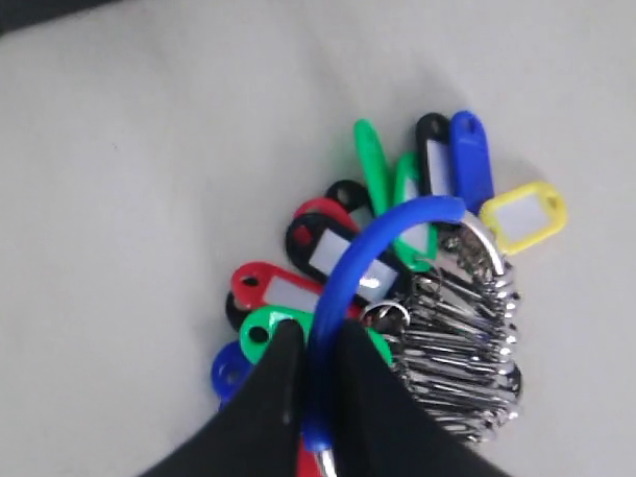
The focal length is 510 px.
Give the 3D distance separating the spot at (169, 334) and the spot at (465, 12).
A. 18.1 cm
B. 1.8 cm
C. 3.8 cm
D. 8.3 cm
A.
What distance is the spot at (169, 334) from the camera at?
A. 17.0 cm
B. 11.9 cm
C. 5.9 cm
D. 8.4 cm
A.
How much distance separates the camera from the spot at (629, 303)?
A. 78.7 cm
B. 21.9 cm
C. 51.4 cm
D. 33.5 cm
B.
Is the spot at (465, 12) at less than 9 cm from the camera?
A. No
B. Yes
A.
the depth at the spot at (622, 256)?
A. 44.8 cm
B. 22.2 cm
B.
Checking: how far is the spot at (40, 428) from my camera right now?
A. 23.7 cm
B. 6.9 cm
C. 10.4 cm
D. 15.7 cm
D.
